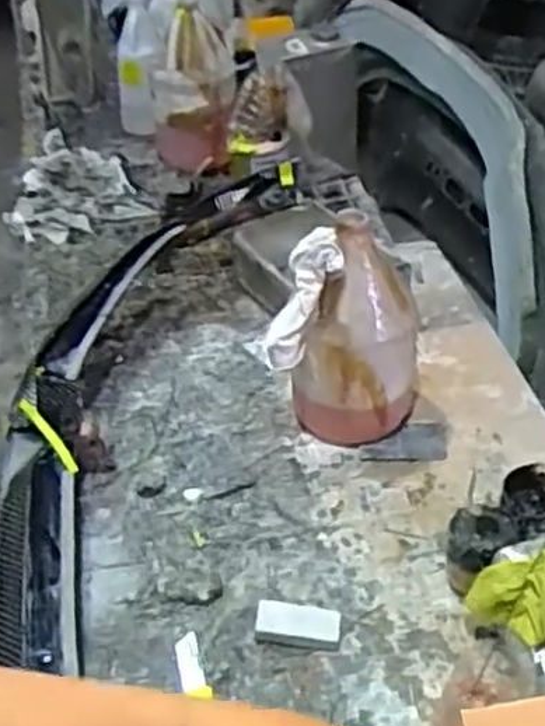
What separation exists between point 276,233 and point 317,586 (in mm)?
642

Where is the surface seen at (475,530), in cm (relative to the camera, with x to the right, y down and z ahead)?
(22.2, 18.3, 93.6)

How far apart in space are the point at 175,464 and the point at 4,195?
1.98 metres

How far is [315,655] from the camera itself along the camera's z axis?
34.40 inches

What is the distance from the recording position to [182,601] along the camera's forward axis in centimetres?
92.2

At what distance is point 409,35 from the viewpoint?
2723mm

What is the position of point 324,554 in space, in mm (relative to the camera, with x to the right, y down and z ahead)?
(59, 219, 985)

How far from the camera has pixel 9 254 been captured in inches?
104.11

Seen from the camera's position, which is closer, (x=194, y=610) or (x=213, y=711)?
(x=213, y=711)

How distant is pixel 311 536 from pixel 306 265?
31.5 cm

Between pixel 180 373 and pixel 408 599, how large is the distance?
0.48m

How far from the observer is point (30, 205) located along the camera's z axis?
8.907 ft

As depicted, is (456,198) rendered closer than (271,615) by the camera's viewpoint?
No

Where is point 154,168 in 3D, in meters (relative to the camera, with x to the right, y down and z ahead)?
(-0.338, -0.556, 2.600)

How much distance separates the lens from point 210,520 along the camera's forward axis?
1030 mm

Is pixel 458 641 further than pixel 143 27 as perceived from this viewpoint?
No

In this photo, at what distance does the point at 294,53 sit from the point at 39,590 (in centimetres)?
104.3

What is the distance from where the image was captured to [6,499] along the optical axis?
2.979 ft

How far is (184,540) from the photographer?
39.60 inches

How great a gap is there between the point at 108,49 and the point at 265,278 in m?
1.34

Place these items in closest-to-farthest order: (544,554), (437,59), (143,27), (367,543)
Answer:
(544,554) < (367,543) < (143,27) < (437,59)

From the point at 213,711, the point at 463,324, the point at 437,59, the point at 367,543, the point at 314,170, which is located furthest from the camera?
the point at 437,59

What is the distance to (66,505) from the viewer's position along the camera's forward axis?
0.89 m
